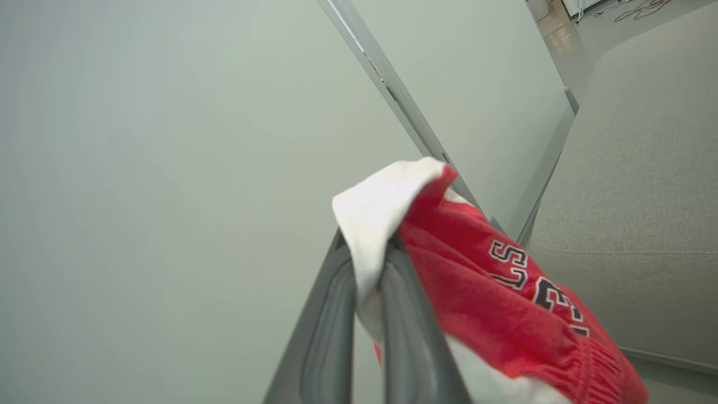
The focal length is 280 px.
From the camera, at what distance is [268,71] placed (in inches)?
21.42

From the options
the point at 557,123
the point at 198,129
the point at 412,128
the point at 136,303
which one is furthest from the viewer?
the point at 557,123

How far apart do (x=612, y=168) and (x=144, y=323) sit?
85.9cm

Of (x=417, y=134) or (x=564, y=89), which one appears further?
(x=564, y=89)

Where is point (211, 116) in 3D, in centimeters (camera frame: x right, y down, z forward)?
(-26.1, -13.4, 47.4)

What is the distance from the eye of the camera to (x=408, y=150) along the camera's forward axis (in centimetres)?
72.6

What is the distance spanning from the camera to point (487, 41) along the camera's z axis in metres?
0.967

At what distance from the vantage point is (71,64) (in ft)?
1.219

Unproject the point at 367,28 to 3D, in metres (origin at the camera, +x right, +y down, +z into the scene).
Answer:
(0.021, -0.427, 0.699)

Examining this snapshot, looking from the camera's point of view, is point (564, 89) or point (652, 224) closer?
point (652, 224)

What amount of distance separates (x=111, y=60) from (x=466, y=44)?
3.087 feet

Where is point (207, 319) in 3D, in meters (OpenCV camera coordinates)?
(-0.248, 0.207, 0.436)

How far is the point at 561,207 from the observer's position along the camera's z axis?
53.9 centimetres

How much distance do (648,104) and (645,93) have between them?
0.221ft

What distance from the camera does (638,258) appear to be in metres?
0.395

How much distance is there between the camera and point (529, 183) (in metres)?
1.002

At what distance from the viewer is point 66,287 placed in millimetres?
345

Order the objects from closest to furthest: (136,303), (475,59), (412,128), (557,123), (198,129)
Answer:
(136,303)
(198,129)
(412,128)
(475,59)
(557,123)

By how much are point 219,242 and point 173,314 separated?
0.125m

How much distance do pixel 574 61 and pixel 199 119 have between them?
289.7 centimetres

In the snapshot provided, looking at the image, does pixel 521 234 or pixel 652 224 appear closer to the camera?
pixel 652 224

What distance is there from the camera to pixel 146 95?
0.424 m

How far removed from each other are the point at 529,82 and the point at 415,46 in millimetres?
605
